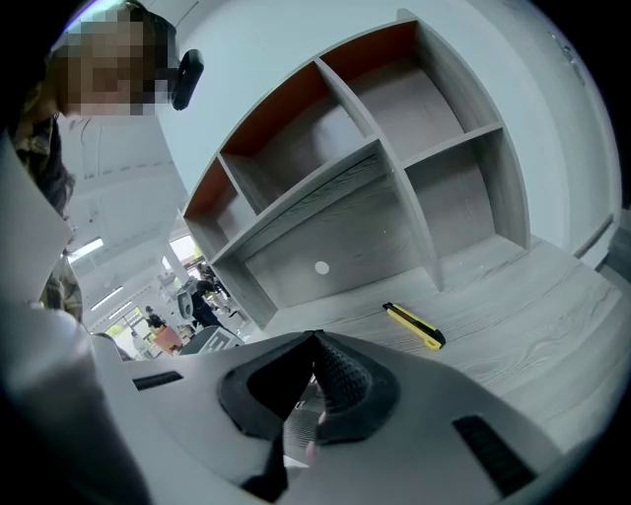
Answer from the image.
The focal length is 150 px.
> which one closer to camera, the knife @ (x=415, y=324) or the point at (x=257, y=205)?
Should be the knife @ (x=415, y=324).
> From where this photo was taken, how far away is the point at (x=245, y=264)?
Roughly 60.4 cm from the viewpoint.
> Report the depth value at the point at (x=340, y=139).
Roughly 32.3 cm.
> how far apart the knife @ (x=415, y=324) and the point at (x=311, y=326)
Just about 29.5 cm.
